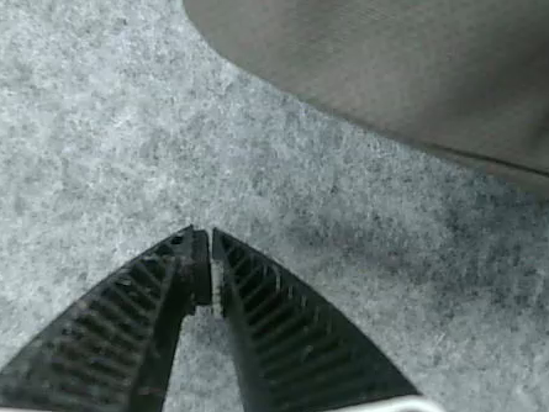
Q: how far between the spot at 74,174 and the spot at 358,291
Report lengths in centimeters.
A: 8 centimeters
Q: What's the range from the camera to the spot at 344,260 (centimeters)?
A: It's about 14 centimeters away.
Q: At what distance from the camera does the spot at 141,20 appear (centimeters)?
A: I'd say 13 centimeters.
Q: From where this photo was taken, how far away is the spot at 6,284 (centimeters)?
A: The depth is 13 centimeters.
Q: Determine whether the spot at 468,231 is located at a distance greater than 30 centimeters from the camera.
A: nope
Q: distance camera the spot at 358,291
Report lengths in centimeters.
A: 14 centimeters from the camera.
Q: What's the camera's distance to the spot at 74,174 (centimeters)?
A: The camera is 13 centimeters from the spot at 74,174.
